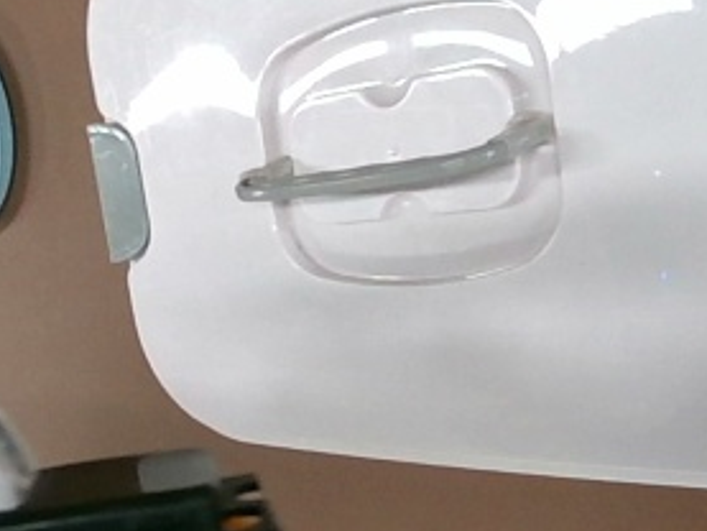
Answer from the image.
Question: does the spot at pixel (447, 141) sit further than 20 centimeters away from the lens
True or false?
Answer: true

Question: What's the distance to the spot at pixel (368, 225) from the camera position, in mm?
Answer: around 376 millimeters

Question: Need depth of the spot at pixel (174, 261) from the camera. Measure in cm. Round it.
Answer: around 44 centimeters

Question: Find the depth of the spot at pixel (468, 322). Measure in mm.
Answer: around 357 millimeters

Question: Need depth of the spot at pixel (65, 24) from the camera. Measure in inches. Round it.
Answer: around 27 inches

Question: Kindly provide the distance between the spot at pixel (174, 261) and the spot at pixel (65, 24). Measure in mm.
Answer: around 334 millimeters

